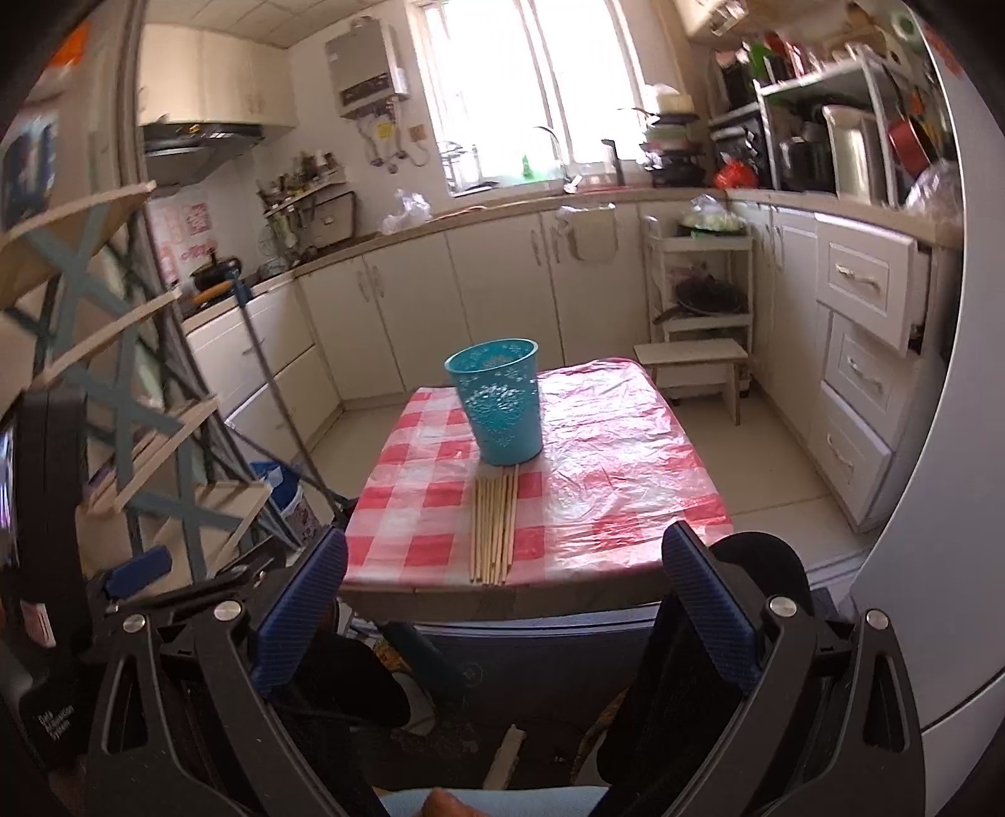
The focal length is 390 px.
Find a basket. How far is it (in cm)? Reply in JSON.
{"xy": [494, 376], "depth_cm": 49.3}
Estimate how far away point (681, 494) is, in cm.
44.5
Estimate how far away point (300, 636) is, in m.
0.077
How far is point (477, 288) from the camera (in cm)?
147.3
